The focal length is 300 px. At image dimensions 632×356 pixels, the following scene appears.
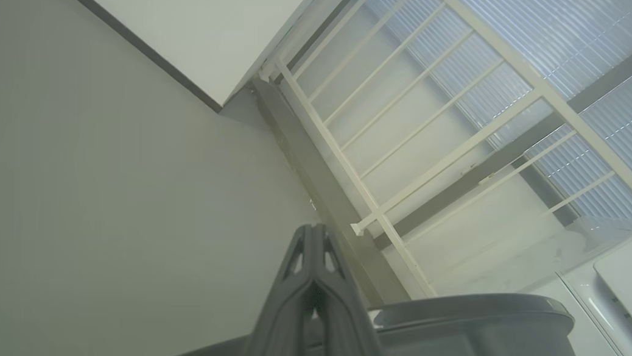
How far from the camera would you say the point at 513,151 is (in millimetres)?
973

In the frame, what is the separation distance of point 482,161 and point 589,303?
2.508 feet

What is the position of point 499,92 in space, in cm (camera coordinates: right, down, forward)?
(64.6, -29.9, 101.8)

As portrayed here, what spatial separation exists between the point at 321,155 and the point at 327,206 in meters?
0.32

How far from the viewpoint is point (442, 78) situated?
44.40 inches

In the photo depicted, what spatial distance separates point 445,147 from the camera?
3.661 feet

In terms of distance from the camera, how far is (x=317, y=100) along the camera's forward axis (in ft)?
4.69

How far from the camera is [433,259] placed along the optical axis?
3.649 feet

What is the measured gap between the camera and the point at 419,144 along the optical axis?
1169 mm

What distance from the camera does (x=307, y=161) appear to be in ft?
4.37

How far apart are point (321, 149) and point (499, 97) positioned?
744mm

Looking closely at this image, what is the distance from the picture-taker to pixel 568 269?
1.210ft

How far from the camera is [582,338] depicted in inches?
13.17

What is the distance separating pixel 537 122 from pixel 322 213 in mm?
814

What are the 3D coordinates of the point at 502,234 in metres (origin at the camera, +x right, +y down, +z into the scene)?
(0.638, 0.194, 0.993)

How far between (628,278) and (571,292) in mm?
62

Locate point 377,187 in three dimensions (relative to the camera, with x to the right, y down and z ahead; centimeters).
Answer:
(26.3, 4.1, 126.1)

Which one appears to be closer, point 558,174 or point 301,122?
point 558,174

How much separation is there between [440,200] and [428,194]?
0.160 ft
